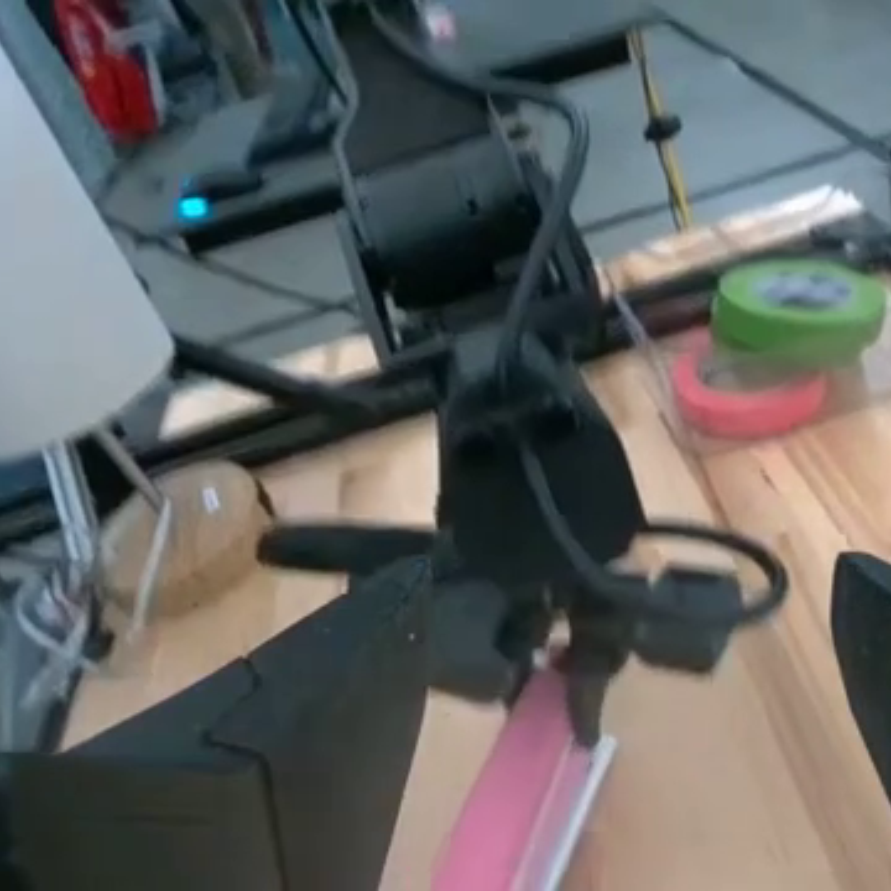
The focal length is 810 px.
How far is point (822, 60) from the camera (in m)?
3.612
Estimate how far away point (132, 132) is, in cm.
440.9
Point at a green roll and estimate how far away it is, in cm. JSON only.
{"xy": [798, 308], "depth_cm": 57.8}
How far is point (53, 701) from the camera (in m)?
0.571
